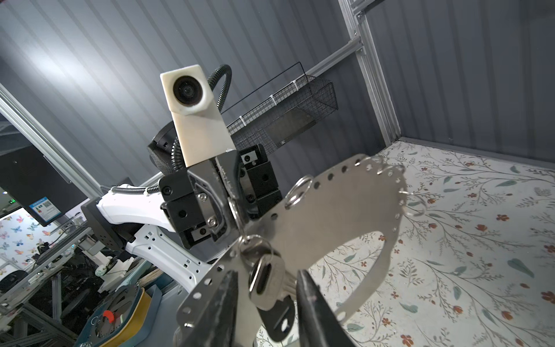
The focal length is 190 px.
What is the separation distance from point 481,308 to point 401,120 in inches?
24.25

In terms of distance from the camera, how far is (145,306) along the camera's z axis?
0.699m

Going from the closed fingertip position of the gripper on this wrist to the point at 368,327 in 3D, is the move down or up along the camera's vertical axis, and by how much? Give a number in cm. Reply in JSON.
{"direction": "down", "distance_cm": 22.3}

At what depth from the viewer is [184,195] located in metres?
0.166

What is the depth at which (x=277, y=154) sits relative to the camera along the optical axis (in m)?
0.751

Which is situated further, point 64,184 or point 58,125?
point 64,184

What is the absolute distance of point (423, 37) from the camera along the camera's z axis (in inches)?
20.53

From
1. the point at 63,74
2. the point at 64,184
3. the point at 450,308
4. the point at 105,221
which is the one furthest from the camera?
the point at 64,184

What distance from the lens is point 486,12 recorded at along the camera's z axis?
391 mm

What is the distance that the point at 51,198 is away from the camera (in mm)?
653

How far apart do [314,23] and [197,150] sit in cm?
68.0

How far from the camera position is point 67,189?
2.169ft

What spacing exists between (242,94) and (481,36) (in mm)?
598

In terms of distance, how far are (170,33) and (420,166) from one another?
0.838 meters

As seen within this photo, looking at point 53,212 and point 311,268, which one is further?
point 53,212

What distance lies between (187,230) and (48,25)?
0.746 m

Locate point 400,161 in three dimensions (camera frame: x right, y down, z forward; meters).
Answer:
(0.446, -0.023, 0.650)

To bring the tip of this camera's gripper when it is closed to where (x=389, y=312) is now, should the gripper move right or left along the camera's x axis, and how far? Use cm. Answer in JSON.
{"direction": "right", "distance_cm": 22.7}

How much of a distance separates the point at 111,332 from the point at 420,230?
0.962 meters

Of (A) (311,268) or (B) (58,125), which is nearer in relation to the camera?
(A) (311,268)

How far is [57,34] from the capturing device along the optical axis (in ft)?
1.745

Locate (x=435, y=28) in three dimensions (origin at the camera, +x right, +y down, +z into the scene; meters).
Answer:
(0.420, -0.329, 0.485)

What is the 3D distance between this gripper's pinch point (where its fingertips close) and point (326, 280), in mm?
451

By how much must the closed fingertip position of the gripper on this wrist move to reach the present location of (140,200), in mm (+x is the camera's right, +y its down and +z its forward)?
(-226, 3, 255)

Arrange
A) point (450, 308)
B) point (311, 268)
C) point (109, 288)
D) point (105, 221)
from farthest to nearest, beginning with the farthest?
point (109, 288), point (311, 268), point (105, 221), point (450, 308)

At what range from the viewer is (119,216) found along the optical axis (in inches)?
14.72

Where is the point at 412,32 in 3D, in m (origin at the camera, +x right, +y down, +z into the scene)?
(0.404, -0.355, 0.540)
